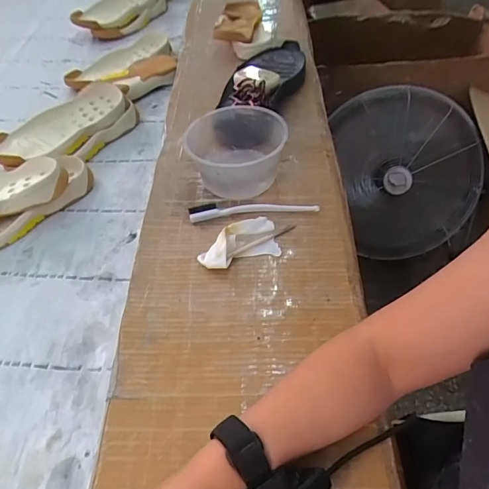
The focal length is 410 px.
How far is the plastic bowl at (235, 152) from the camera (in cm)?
58.1
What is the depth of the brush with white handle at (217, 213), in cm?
55.7
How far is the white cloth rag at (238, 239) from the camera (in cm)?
50.9
